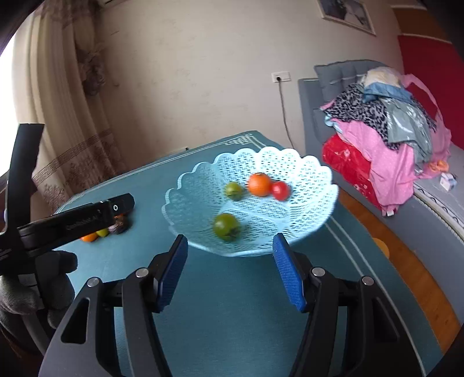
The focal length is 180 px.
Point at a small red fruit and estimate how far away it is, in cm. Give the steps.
Location: (280, 190)
Edge pixels: (271, 191), (291, 191)
Apparent span = 291 − 271 = 20 px
True span ≈ 2.9 cm
Depth = focal length × true span / apparent span = 180 × 2.9 / 20 = 26.1 cm
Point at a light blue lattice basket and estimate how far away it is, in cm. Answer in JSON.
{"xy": [304, 174], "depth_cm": 24.8}
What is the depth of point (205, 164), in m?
0.295
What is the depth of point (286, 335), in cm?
11.1
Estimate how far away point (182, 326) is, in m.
0.136
